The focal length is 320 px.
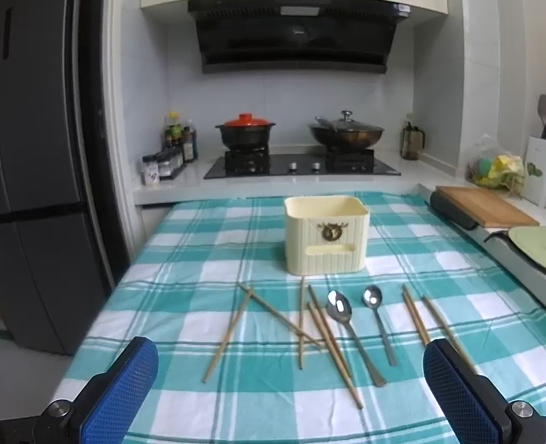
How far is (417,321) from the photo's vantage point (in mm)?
465

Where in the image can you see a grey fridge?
[18, 167]

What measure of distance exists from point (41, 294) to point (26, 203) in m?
0.42

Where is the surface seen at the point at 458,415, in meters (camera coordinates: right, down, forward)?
(0.057, 0.059, 0.072)

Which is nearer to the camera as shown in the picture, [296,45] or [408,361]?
[408,361]

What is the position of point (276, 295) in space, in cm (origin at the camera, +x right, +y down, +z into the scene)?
(0.6, 13.2, 56.5)

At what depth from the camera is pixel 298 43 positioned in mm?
1261

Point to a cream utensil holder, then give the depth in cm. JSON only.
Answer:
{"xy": [326, 234], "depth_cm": 58.9}

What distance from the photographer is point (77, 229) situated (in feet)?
3.37

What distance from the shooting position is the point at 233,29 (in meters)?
1.19

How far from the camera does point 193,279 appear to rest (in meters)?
0.62

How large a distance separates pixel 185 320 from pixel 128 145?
76.1 cm

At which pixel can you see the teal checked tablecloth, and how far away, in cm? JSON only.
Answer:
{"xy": [270, 419], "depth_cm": 32.0}

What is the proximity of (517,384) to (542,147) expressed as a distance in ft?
3.05

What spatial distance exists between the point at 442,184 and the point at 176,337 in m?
1.02

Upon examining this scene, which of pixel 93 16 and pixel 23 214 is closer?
pixel 93 16

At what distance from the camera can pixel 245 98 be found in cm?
148.9

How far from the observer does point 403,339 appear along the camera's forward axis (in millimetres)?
434

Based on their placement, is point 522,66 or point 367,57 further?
point 367,57

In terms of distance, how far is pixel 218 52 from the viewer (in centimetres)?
127.5
